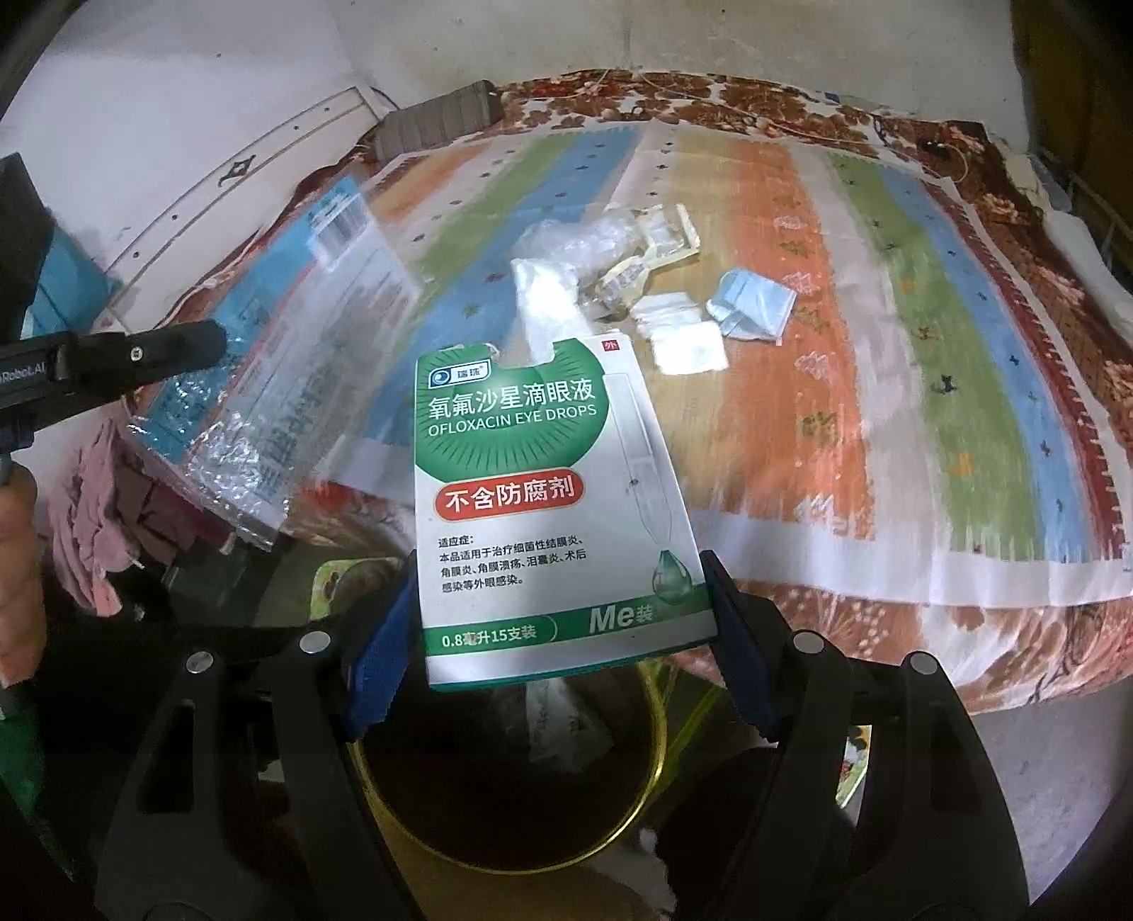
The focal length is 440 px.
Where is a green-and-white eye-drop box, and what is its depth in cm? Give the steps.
Position in the image: (545, 511)
Edges: (416, 522), (681, 495)
Apparent span = √((681 - 416)² + (522 - 495)²) = 266 px
True span ≈ 6.8 cm
Depth = focal length × true span / apparent span = 440 × 6.8 / 266 = 11.2 cm
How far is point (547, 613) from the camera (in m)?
0.095
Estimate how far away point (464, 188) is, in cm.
66.8
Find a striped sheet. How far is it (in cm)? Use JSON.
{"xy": [884, 353], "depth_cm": 31.8}
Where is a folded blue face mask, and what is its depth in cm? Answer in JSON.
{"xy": [750, 304], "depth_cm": 32.9}
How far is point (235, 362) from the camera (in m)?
0.136
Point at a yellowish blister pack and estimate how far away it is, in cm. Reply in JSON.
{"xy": [665, 240], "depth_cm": 40.3}
